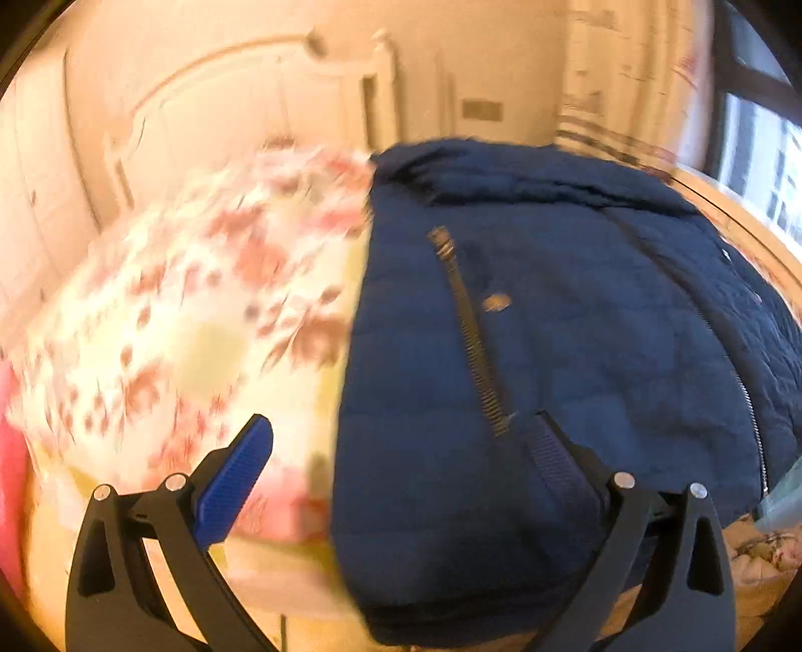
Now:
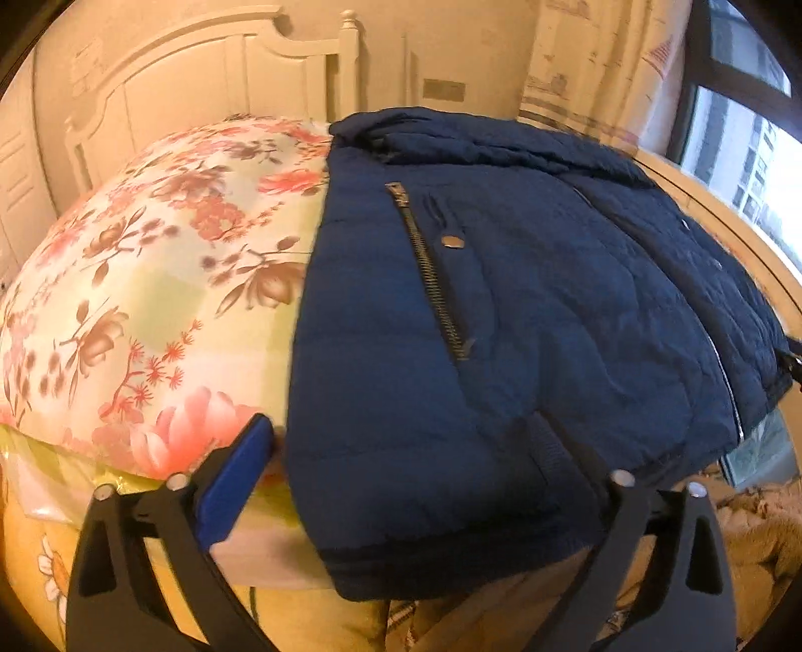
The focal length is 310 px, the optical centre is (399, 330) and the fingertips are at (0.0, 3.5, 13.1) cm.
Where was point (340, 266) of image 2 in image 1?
[383, 327]
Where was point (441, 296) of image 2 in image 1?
[482, 365]
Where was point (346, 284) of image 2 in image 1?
[389, 352]
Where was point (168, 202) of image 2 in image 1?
[210, 243]
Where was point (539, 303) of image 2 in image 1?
[578, 370]
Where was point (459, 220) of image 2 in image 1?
[501, 274]
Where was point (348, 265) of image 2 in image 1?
[391, 326]
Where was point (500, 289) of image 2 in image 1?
[540, 354]
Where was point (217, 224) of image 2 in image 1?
[259, 269]
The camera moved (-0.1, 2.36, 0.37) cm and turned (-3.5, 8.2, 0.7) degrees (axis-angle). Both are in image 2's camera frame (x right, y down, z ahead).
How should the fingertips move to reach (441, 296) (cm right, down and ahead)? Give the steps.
Same point in image 1: (482, 365)
Lens distortion: small
Corrected for the turn = (482, 365) rotated by (3.5, -8.2, -0.7) degrees = (436, 344)
Parallax in y = 344 - 296 = 48 px
Pixels from centre = 344 - 330 = 14 px
Depth = (focal length * move down - pixels from centre * move ahead) / parallax = (310 * 2.36 - 14 * 0.37) / 48 = (731.6 - 5.18) / 48 = 726.42 / 48 = 15.1 cm
Right of the camera = (x - centre x) * depth / focal length = (441 - 399) * 15.1 / 310 = 2.0 cm
Down from the camera = (y - centre y) * depth / focal length = (296 - 330) * 15.1 / 310 = -1.7 cm
Offset = (right, down, depth) - fingertips = (2.0, -1.7, 15.1) - (0.0, 3.5, 13.1) = (2.0, -5.2, 2.0) cm
Between the fingers? no
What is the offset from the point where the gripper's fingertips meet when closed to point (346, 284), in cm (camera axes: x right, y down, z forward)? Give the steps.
Same point in image 1: (389, 352)
Lens distortion: small
Corrected for the turn = (389, 352) rotated by (3.5, -8.2, -0.7) degrees = (344, 334)
Parallax in y = 334 - 284 = 50 px
Pixels from centre = 334 - 330 = 4 px
Depth = (focal length * move down - pixels from centre * move ahead) / parallax = (310 * 2.36 - 4 * 0.37) / 50 = (731.6 - 1.48) / 50 = 730.12 / 50 = 14.6 cm
Right of the camera = (x - centre x) * depth / focal length = (346 - 399) * 14.6 / 310 = -2.5 cm
Down from the camera = (y - centre y) * depth / focal length = (284 - 330) * 14.6 / 310 = -2.2 cm
Offset = (right, down, depth) - fingertips = (-2.5, -2.2, 14.6) - (0.0, 3.5, 13.1) = (-2.5, -5.7, 1.5) cm
Between the fingers? no
